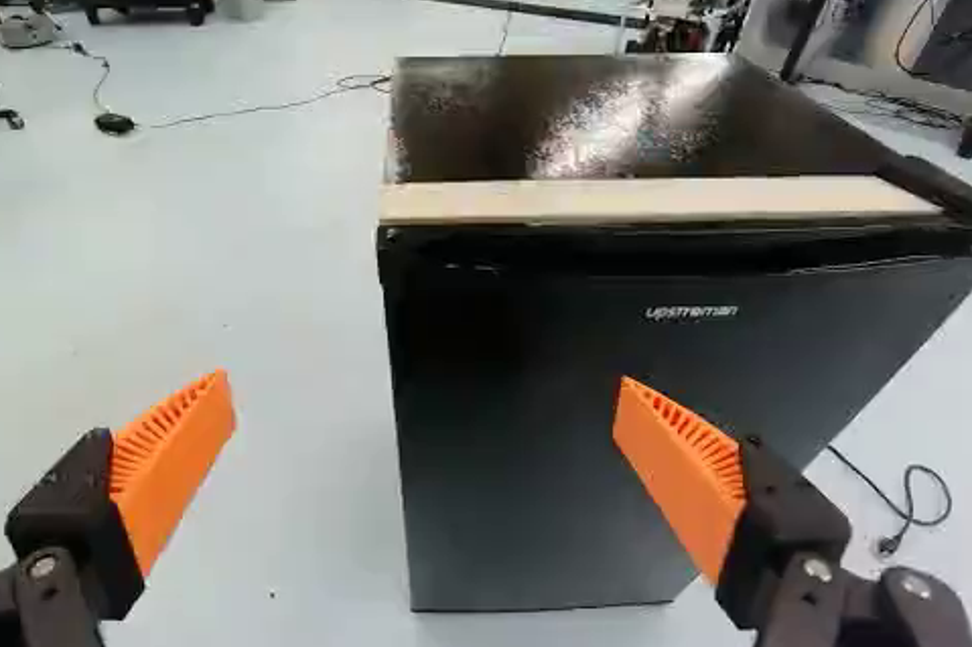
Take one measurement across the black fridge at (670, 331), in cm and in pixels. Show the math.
True size ≈ 47.3 cm
Endpoints: (389, 334), (937, 329)
Size in pixels = sqrt((937 - 389)^2 + (334 - 329)^2) = 548 px
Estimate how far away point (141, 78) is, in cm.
293.2
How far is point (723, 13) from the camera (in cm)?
245.8
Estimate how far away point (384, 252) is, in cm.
34.6
